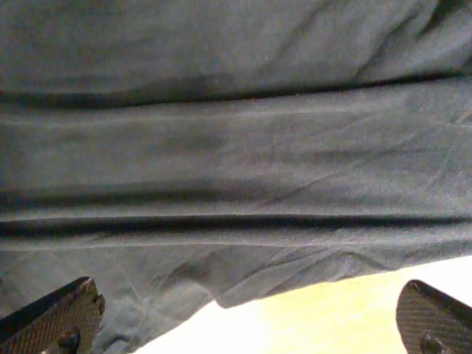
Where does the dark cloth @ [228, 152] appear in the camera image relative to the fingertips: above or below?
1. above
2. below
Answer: 1.
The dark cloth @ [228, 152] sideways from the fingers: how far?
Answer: left 1.5 cm
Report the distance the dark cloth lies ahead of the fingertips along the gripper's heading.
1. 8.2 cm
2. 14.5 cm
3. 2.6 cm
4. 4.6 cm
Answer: 2.
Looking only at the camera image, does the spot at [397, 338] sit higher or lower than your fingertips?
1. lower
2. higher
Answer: 1.
